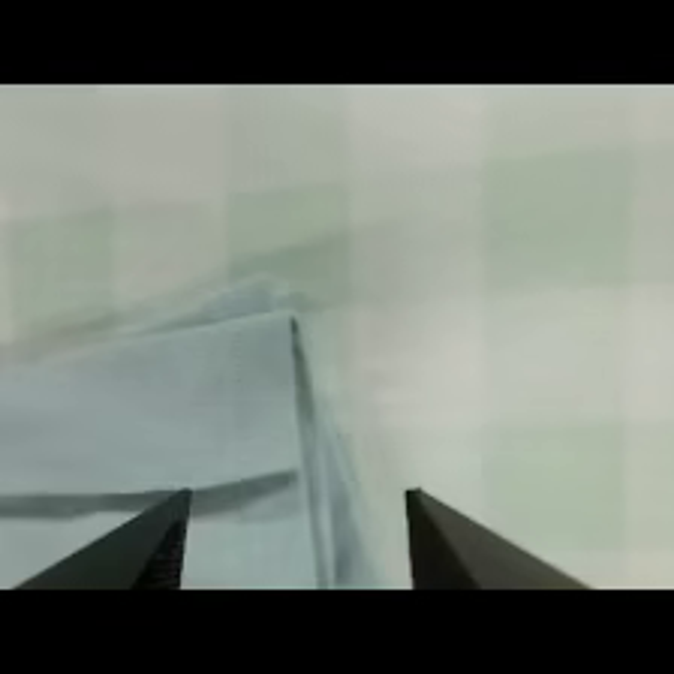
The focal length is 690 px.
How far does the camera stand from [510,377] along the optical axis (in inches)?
7.90

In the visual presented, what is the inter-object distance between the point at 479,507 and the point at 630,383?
0.179ft

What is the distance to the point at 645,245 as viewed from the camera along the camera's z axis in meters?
0.19

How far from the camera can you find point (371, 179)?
0.20 meters

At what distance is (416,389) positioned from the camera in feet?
0.68

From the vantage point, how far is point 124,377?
0.23 meters

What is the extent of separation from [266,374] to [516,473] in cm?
8.1

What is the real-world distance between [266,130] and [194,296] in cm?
5.6

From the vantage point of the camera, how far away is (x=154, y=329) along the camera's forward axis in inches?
8.99

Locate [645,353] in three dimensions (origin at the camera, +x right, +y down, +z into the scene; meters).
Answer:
(0.098, -0.006, 0.192)

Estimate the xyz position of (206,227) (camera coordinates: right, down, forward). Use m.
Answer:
(-0.028, -0.047, 0.219)

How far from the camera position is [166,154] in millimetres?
220

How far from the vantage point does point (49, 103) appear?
0.755 feet

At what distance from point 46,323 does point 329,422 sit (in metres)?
0.10

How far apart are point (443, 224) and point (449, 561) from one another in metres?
0.10

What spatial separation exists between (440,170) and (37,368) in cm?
14.9

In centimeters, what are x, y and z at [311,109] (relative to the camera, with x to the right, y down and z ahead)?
(0.6, -8.0, 20.7)

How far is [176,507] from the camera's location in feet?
0.59
